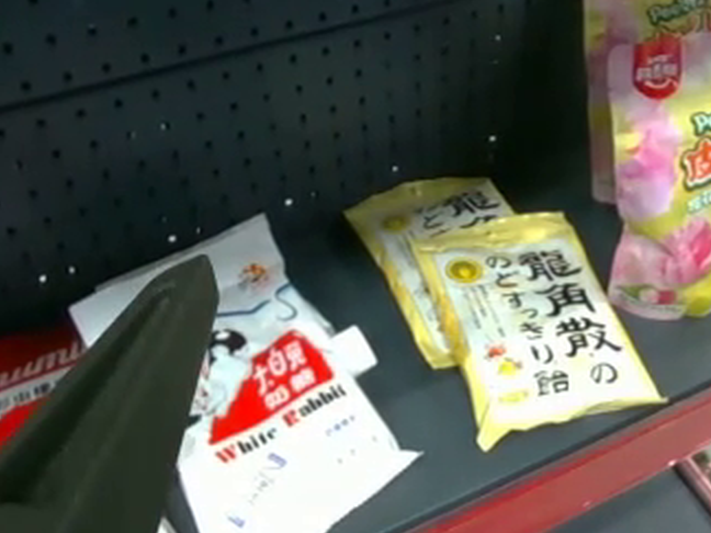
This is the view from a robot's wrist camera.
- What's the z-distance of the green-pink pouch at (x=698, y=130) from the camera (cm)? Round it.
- 45 centimeters or so.
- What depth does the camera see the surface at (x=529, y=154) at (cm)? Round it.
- 66 centimeters, roughly.
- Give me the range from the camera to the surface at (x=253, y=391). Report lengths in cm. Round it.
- Somewhere near 45 centimeters.
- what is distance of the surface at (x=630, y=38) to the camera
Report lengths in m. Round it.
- 0.55 meters from the camera.
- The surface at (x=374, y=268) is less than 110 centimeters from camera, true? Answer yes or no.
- Yes
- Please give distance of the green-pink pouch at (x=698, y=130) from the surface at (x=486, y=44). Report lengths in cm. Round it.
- Estimated: 20 centimeters.
